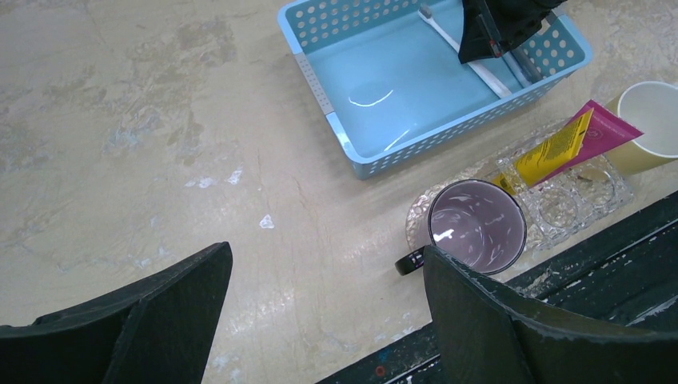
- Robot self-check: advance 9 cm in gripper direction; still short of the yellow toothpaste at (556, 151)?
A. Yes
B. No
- A. Yes
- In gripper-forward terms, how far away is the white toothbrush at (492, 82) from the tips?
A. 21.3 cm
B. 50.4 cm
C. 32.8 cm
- C. 32.8 cm
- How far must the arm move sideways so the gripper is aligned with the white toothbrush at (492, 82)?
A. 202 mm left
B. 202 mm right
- B. 202 mm right
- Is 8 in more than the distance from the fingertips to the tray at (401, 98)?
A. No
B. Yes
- A. No
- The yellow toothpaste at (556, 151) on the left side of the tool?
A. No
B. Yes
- A. No
